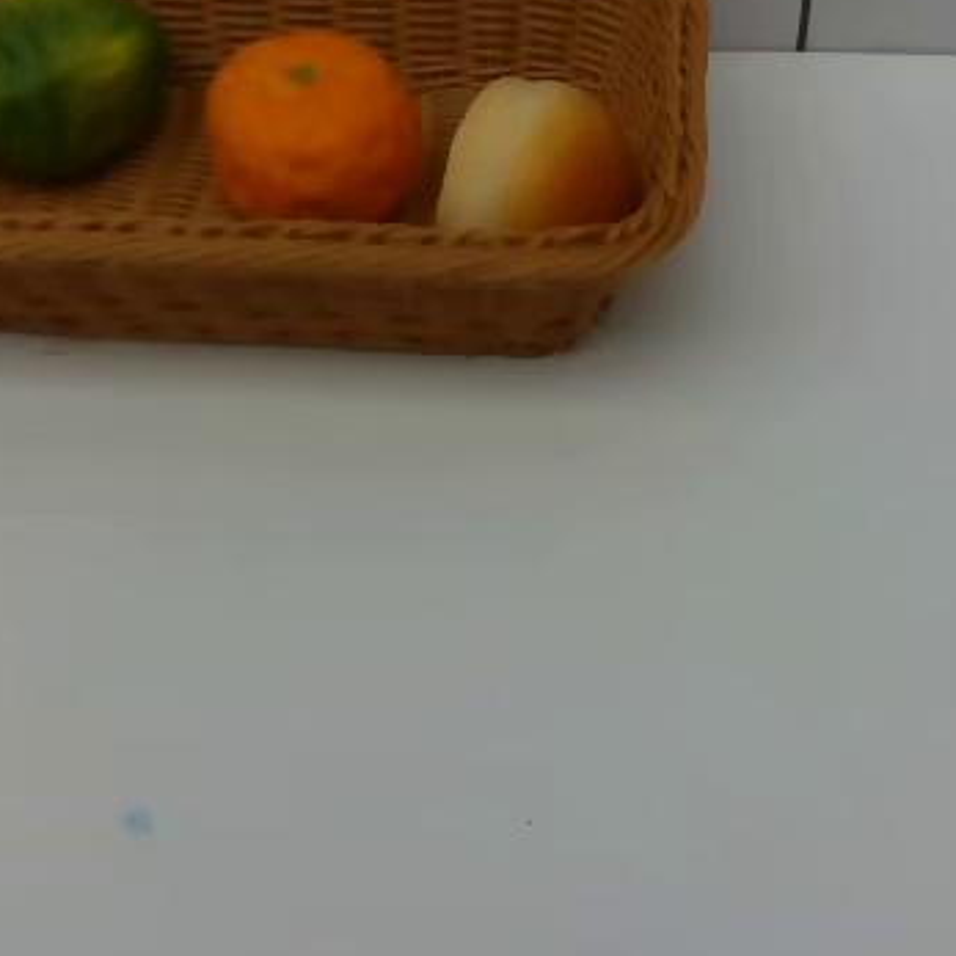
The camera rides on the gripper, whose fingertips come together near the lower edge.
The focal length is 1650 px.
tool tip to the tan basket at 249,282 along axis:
0.40 metres
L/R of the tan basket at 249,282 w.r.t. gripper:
left
